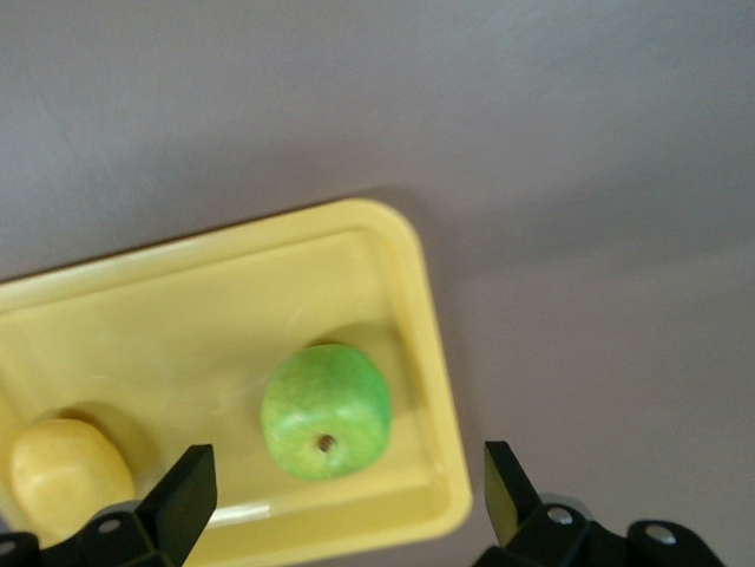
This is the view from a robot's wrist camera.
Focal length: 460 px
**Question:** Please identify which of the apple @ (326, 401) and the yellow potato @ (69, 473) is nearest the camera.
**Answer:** The apple.

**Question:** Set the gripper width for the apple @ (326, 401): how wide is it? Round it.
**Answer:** Something like 8 cm.

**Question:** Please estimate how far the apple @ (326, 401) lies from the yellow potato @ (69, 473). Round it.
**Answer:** Just about 19 cm.

